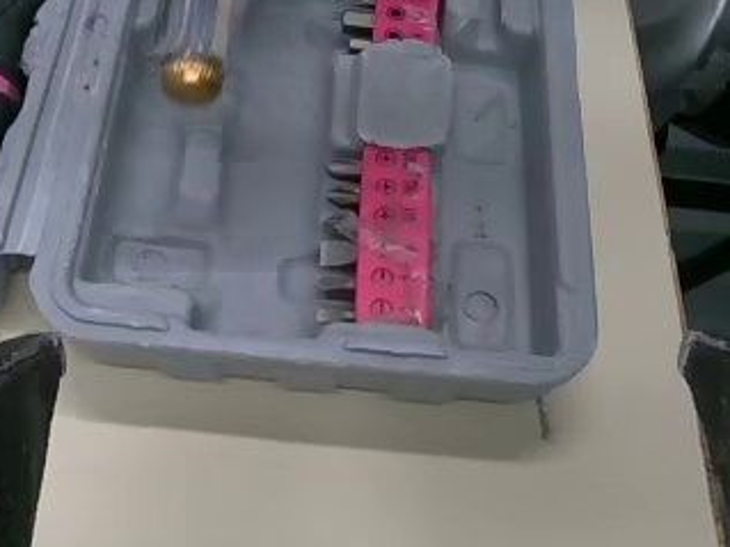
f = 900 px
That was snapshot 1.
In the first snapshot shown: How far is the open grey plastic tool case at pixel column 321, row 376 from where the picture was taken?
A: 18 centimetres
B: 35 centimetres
A
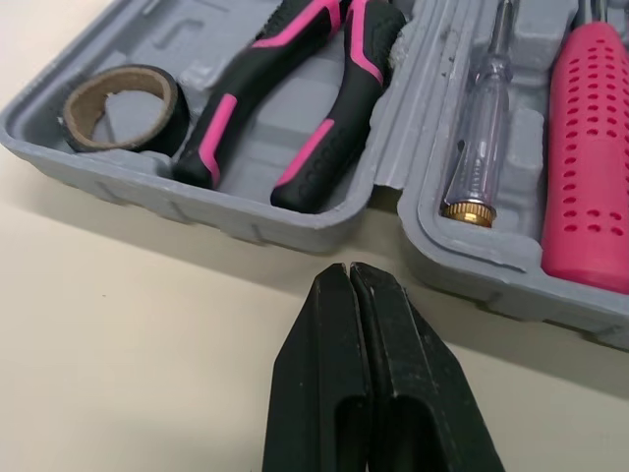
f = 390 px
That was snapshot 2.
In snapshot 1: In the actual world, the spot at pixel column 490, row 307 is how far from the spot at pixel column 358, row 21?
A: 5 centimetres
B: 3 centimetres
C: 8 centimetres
C
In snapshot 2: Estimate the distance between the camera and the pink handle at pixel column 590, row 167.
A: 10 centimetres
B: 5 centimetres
A
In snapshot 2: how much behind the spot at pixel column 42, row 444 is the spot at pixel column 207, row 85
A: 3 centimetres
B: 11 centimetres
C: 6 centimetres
A
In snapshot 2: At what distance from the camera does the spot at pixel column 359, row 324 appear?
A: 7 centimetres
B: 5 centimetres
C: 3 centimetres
A
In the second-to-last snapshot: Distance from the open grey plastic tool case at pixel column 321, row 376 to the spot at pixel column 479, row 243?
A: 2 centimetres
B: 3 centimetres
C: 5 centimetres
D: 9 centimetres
C
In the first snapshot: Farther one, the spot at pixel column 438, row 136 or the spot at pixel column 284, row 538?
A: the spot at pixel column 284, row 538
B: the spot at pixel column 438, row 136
B
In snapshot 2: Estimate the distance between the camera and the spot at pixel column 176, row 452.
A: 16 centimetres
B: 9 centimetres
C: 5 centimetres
B
